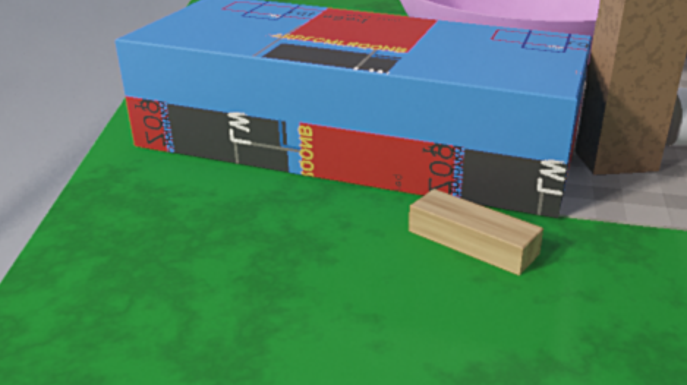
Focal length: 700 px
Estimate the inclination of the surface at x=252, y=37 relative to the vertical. approx. 90°
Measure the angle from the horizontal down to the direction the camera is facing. approx. 30°
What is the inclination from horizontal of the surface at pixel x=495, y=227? approx. 1°
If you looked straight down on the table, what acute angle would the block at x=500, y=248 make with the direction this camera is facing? approx. 50°
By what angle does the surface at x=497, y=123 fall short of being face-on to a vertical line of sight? approx. 90°
